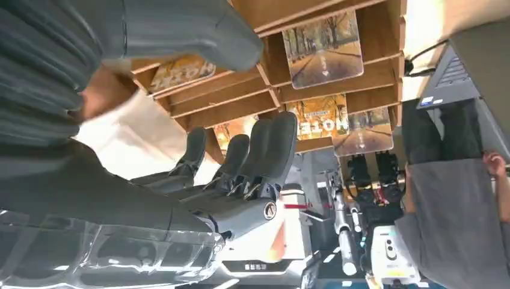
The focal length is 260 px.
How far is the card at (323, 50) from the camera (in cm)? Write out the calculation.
Physical size: about 5.4 cm
Edge pixels: (287, 58), (359, 43)
Apparent size = sqrt((359 - 287)^2 + (58 - 43)^2) = 74 px
Depth = focal length * physical size / apparent size = 260 * 5.4 / 74 = 19.0 cm
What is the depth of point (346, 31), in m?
0.190
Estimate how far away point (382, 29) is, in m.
0.195
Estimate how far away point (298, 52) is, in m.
0.203
